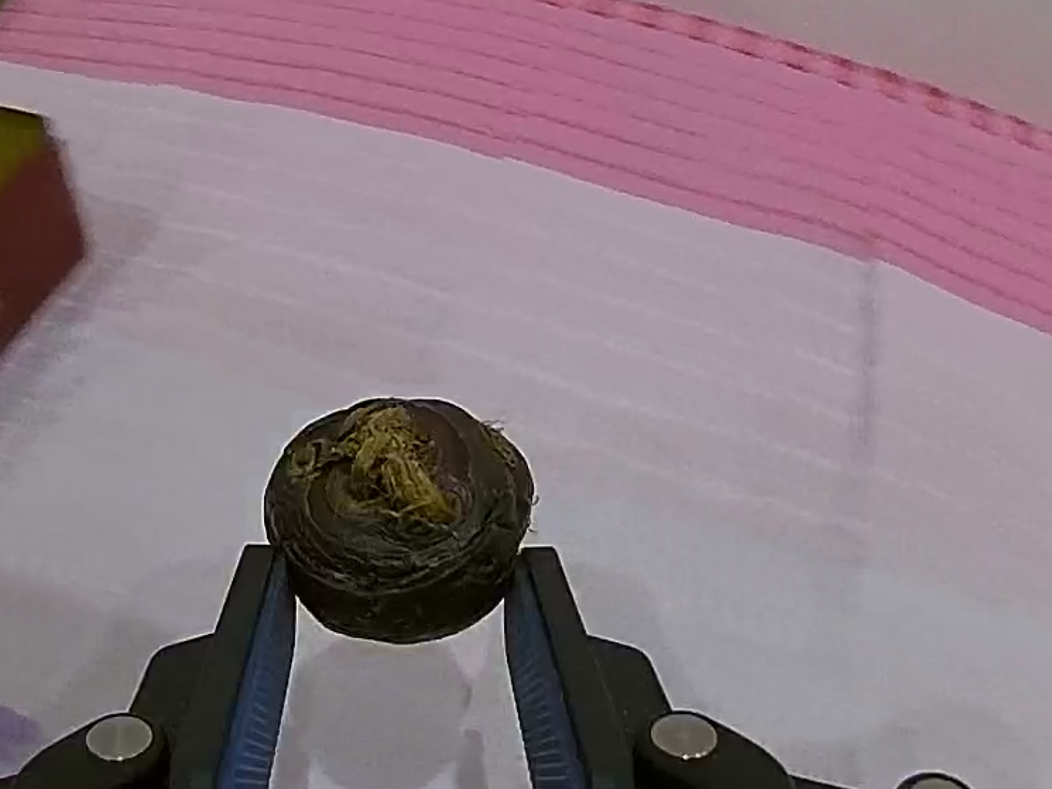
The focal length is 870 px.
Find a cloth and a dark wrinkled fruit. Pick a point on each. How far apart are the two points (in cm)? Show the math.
Cloth: pixel (986, 477), depth ≈ 22.9 cm
Dark wrinkled fruit: pixel (398, 503), depth ≈ 11.1 cm
Offset in the image plane ≈ 18.7 cm
Depth offset = 22.9 − 11.1 = 11.8 cm
Straight-line distance = √(offset in the image plane² + depth offset²) = √(18.7² + 11.8²) = 22.1 cm
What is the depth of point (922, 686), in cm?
18.6
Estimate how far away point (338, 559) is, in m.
0.110
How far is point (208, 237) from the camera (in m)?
0.297
